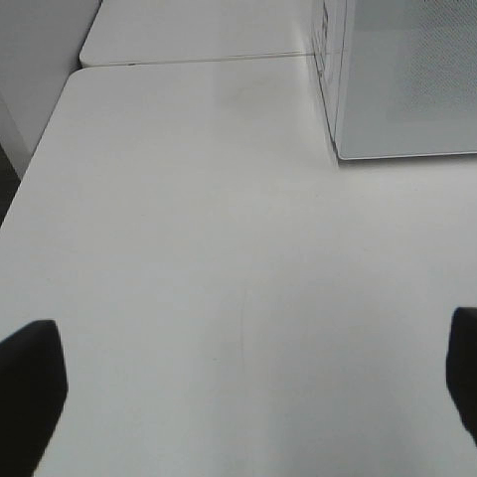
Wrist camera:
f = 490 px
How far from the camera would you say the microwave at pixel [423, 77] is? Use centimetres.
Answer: 47.1 centimeters
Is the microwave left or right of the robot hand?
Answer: Right
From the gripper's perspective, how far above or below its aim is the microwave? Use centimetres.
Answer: Up by 3.0 centimeters
